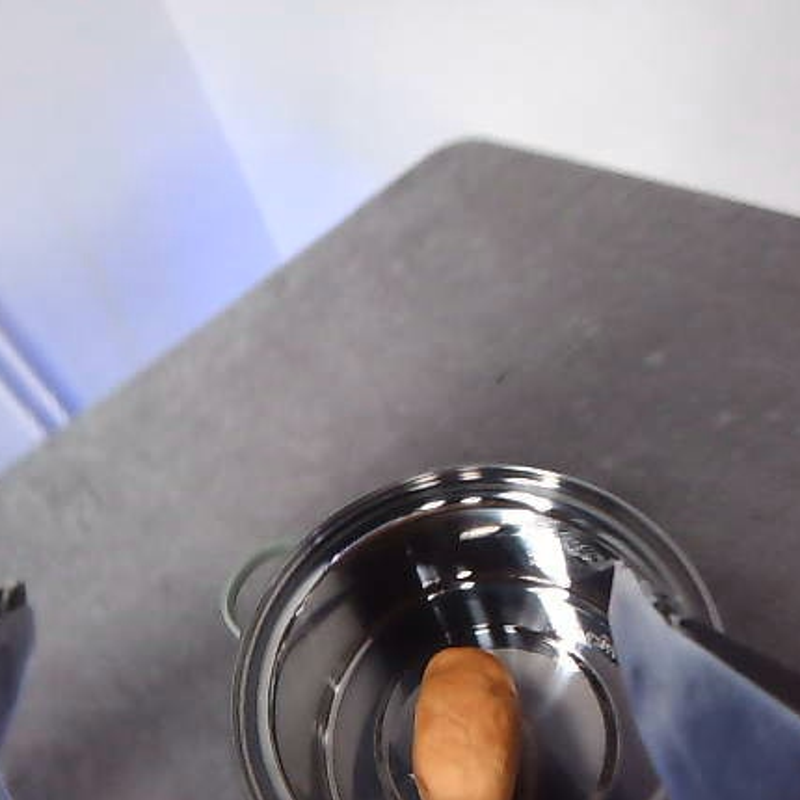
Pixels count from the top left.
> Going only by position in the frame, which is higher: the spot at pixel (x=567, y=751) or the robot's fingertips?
The robot's fingertips.
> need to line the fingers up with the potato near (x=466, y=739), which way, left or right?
Right.
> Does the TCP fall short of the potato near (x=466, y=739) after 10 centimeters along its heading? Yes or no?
Yes.
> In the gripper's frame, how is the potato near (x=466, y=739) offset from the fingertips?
Right 6.7 centimeters, down 20.9 centimeters, forward 21.2 centimeters.
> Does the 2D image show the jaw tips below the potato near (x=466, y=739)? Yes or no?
No.
